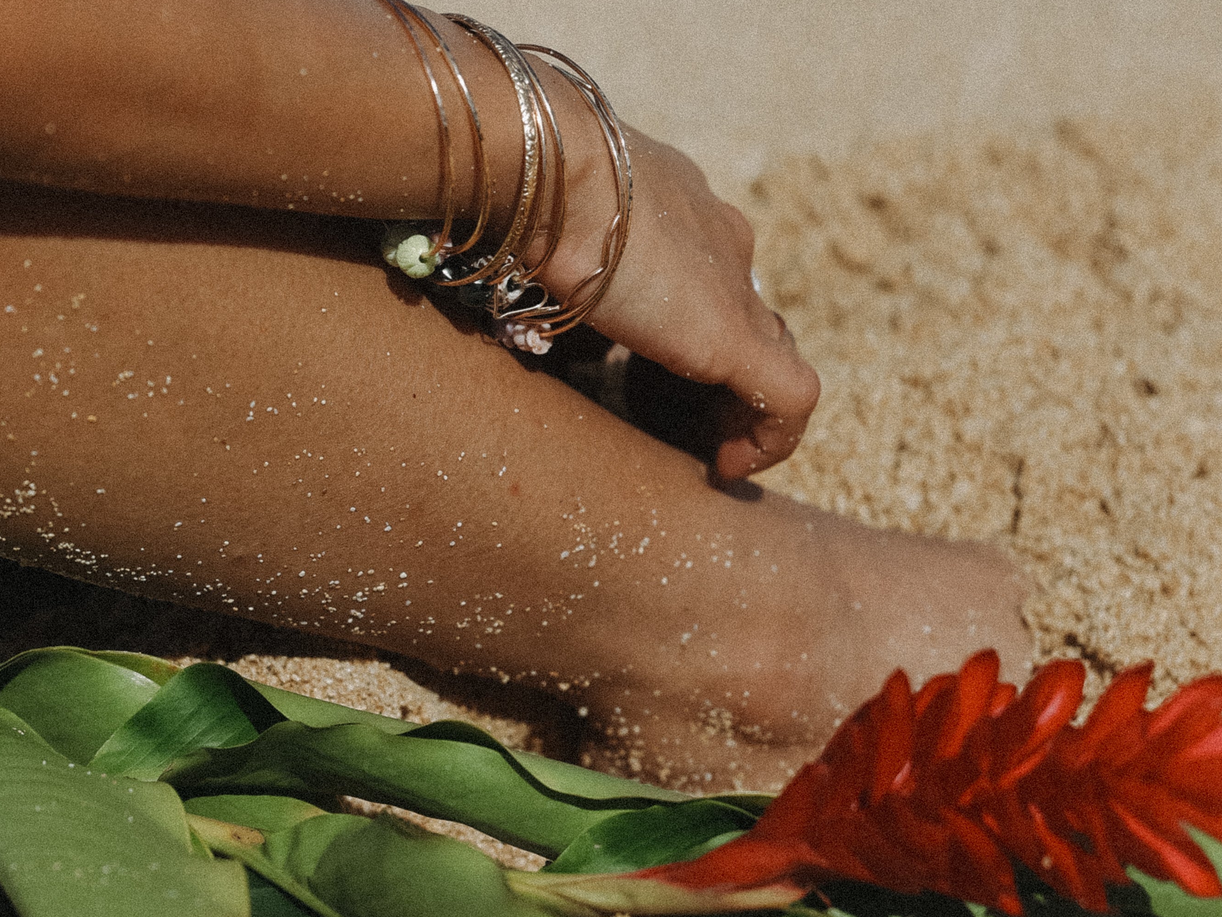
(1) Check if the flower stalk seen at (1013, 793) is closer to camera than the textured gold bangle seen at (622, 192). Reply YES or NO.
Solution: YES
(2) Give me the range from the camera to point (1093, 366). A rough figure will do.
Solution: Seen from the camera, point (1093, 366) lies at a depth of 32 inches.
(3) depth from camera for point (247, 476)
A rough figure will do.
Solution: Point (247, 476) lies at roughly 24 inches from the camera.
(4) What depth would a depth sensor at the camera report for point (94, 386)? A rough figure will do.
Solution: The camera sees point (94, 386) at a depth of 23 inches.
